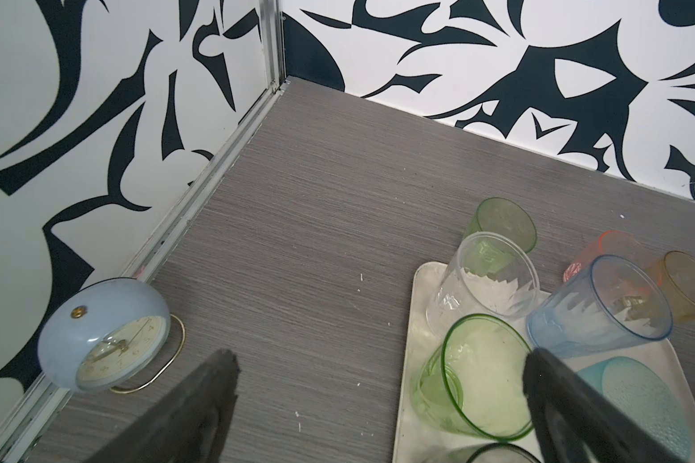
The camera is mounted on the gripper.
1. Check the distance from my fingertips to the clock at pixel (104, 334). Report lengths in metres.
0.272
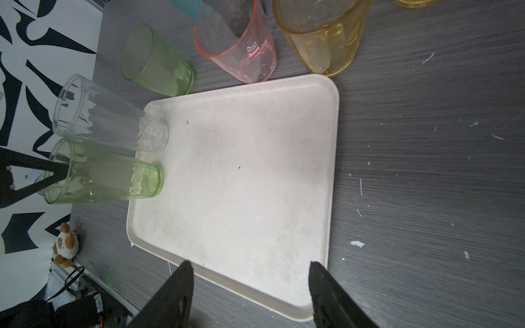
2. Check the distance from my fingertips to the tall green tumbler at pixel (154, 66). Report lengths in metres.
0.294
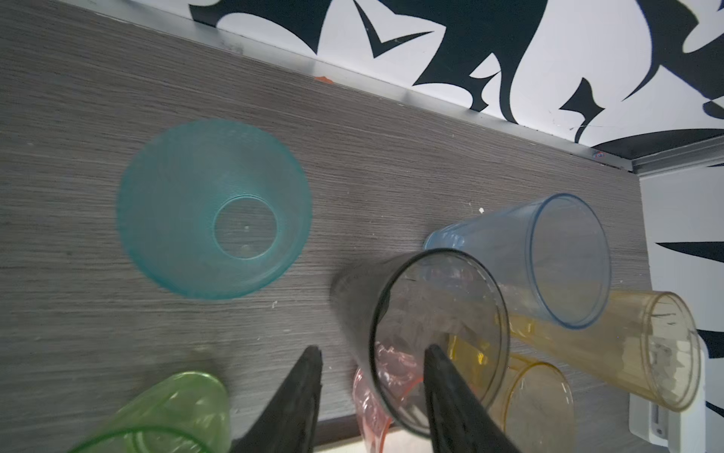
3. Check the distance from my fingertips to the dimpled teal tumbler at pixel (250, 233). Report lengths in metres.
0.167
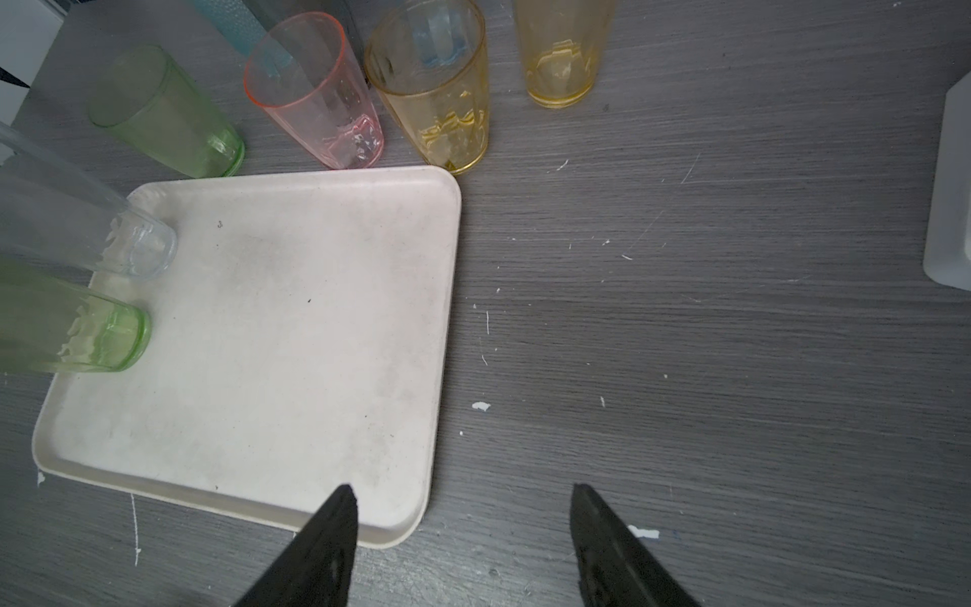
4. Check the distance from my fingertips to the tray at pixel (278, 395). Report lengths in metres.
0.239
